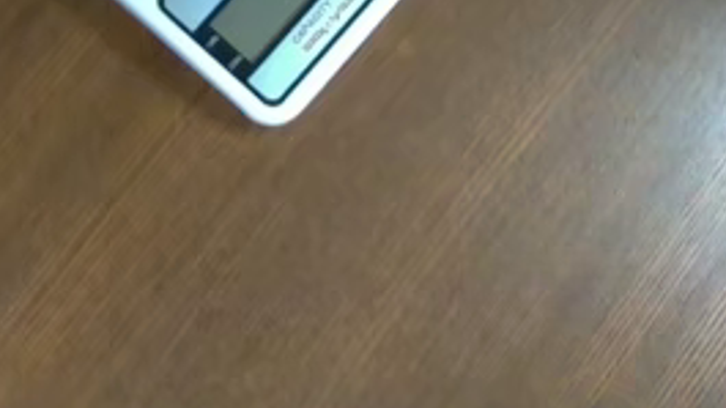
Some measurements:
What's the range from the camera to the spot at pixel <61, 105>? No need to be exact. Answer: approximately 31 cm
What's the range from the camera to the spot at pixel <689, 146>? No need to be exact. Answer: approximately 34 cm
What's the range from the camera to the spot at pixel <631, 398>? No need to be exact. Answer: approximately 33 cm
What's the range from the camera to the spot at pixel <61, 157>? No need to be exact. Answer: approximately 31 cm
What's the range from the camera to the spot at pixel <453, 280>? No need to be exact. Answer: approximately 33 cm
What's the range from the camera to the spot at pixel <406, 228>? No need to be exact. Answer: approximately 33 cm
